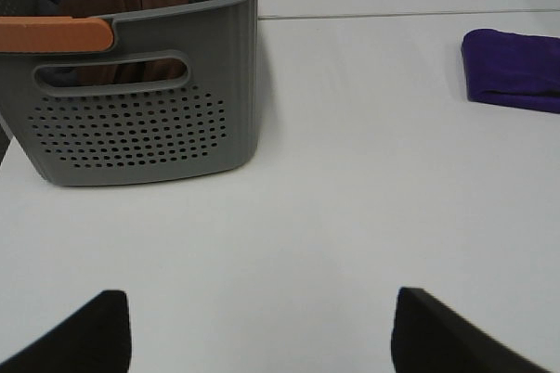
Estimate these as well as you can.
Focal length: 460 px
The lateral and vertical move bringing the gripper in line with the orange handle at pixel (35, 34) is 6 inches to the left and 3 inches up.
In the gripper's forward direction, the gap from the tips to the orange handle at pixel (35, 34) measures 10 inches.
